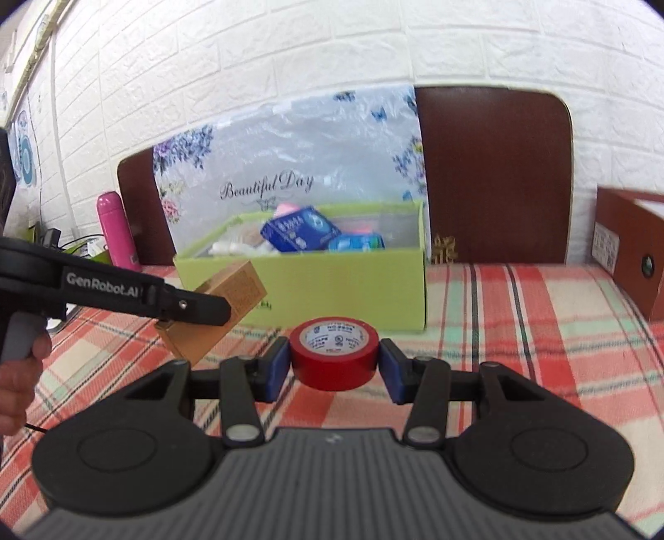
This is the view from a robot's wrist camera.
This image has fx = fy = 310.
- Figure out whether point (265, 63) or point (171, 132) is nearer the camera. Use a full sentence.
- In the comparison between point (171, 132) and point (265, 63), the closer to the camera is point (265, 63).
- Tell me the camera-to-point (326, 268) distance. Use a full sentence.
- From the lens, point (326, 268) is about 259 millimeters away.
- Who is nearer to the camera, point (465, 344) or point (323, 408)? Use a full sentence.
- Between point (465, 344) and point (323, 408), the one that comes first in depth is point (323, 408).
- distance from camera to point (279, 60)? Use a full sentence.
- Seen from the camera, point (279, 60) lies at a depth of 382 millimeters.
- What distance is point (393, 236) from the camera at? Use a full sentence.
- Along the camera's viewing axis, point (393, 236) is 387 millimeters out.
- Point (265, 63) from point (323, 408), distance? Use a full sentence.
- The actual distance between point (265, 63) and point (323, 408) is close to 472 millimeters.
